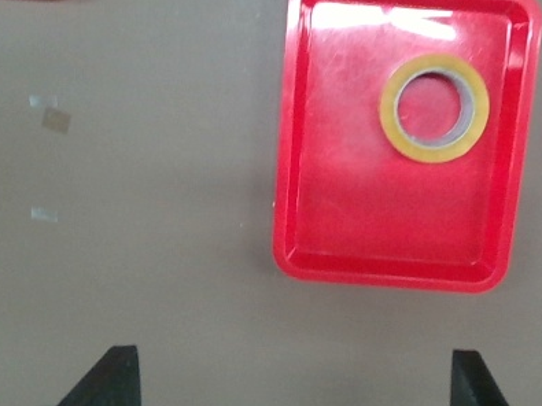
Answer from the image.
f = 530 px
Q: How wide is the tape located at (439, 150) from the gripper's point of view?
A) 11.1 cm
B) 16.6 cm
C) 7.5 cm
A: A
